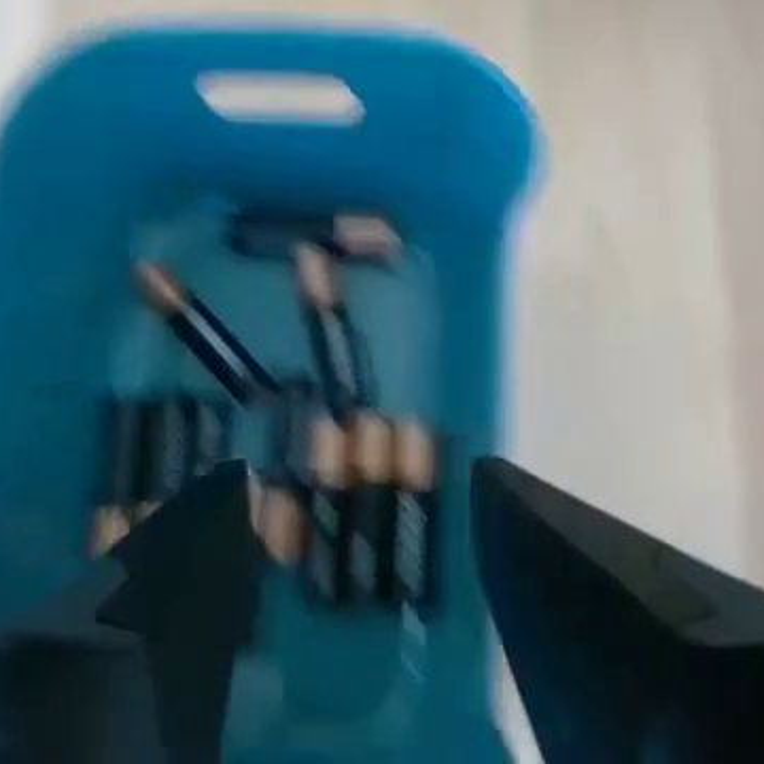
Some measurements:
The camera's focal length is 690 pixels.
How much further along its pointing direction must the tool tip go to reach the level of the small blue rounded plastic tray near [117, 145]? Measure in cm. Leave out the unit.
7
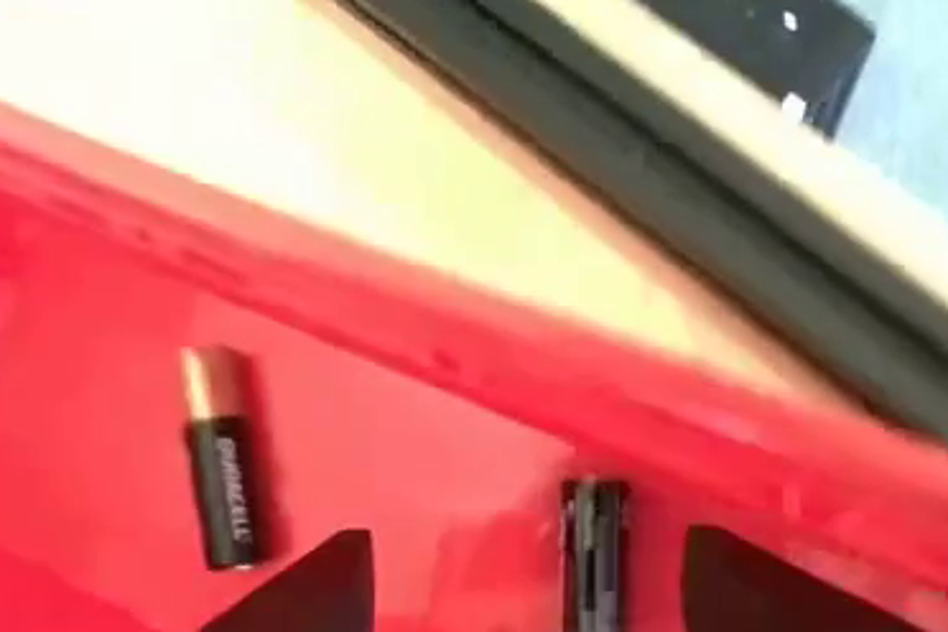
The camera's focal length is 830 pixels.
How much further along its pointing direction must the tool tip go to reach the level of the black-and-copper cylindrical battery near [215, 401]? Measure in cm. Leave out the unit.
8
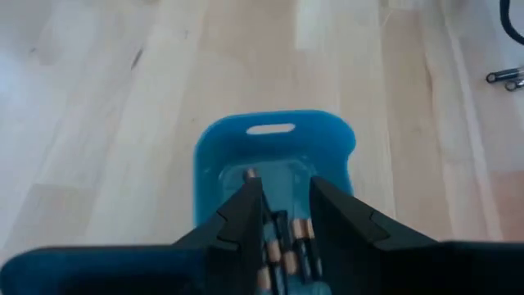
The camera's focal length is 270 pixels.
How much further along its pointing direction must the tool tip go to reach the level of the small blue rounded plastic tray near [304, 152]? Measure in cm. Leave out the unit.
10
